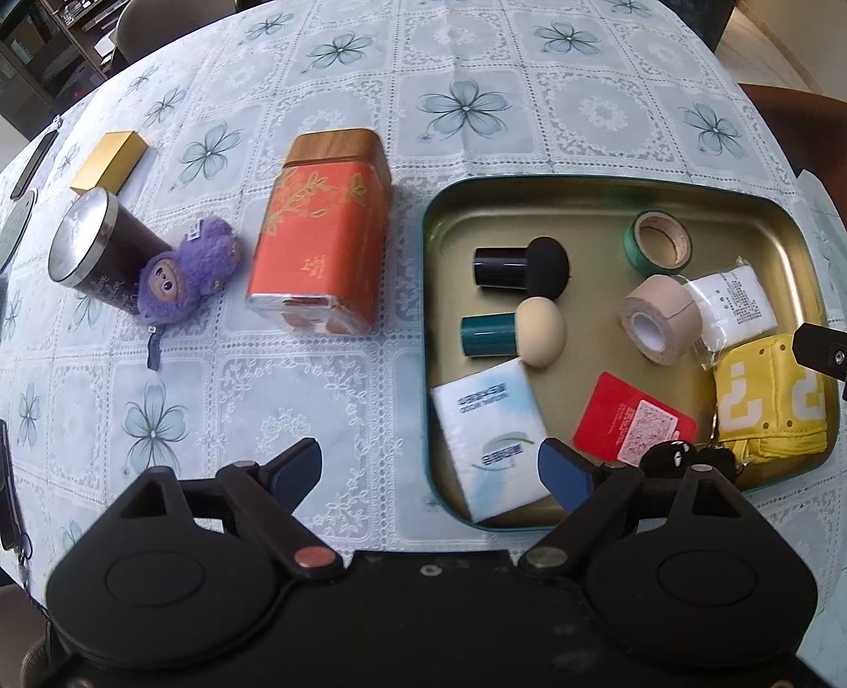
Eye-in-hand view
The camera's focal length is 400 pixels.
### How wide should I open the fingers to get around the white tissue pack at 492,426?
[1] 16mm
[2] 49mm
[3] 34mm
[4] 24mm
2

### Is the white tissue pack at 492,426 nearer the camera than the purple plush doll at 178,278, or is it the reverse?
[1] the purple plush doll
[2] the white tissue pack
2

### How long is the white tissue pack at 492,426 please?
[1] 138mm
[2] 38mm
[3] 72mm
3

